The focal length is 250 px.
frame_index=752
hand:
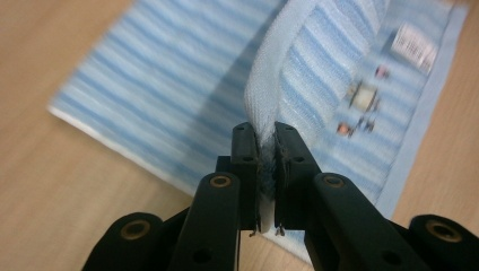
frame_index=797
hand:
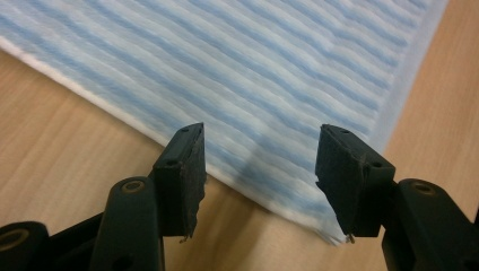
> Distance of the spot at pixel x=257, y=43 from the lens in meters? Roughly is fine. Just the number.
0.16
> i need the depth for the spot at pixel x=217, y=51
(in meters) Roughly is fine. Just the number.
0.16
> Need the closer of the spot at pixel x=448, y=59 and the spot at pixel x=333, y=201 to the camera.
spot at pixel x=333, y=201
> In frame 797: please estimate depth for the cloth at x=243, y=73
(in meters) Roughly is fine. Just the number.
0.16
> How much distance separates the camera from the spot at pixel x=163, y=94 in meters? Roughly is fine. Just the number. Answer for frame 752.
0.20
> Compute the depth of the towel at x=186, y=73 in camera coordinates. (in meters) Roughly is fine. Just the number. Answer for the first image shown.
0.21
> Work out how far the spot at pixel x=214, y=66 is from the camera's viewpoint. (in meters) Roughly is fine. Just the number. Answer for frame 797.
0.16
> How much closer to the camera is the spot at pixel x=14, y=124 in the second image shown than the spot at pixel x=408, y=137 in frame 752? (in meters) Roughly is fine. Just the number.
0.06
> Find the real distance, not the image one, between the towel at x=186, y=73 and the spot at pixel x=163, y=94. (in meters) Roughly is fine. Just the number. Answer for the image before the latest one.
0.03
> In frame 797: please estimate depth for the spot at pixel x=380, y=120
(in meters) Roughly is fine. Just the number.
0.16
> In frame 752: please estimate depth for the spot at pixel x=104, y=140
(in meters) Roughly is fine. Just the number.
0.19
